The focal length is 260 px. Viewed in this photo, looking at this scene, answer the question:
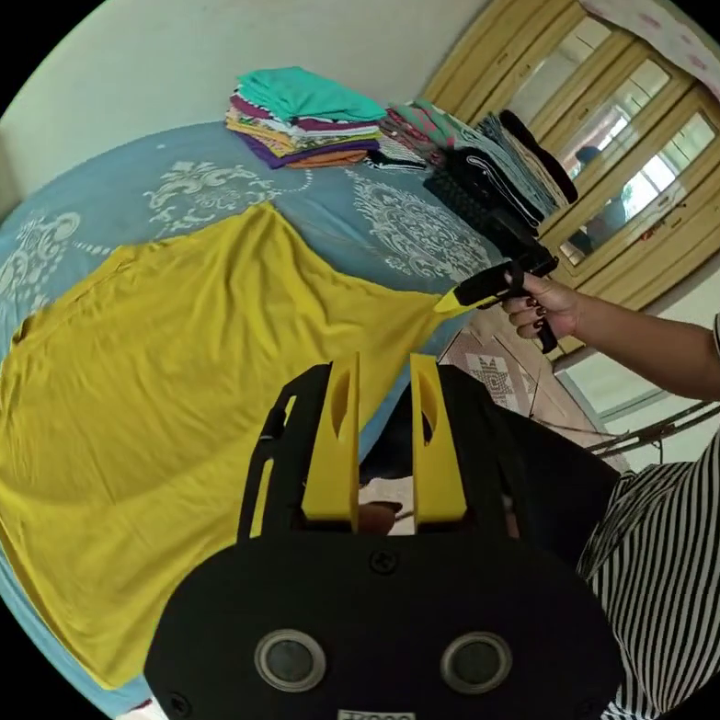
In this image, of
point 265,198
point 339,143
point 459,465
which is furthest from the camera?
point 339,143

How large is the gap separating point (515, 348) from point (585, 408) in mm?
870

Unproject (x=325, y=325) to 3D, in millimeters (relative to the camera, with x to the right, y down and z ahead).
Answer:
(-47, -46, 349)

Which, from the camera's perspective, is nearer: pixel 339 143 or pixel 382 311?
pixel 382 311

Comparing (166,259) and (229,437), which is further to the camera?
(166,259)

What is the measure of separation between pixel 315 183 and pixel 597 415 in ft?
7.709

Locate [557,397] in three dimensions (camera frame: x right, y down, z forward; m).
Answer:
(1.385, 0.264, 1.462)

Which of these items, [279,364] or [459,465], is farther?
[279,364]

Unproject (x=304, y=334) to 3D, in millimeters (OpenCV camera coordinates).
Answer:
(-73, -34, 337)

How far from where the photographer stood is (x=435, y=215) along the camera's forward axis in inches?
27.86

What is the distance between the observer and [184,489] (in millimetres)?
214

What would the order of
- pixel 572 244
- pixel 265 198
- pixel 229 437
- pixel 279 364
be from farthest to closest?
pixel 572 244, pixel 265 198, pixel 279 364, pixel 229 437

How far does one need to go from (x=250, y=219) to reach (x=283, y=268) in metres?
0.140

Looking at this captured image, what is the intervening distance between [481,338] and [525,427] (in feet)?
3.930

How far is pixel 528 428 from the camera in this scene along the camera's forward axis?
0.990 ft

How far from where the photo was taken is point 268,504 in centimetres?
6.4

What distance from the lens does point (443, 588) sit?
0.039m

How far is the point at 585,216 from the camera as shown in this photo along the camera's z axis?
3.371 ft

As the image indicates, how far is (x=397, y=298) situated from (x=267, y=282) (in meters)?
0.205

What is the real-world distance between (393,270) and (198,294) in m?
0.351

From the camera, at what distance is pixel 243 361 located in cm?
30.4

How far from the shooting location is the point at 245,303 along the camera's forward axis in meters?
0.336

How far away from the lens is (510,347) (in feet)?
4.820
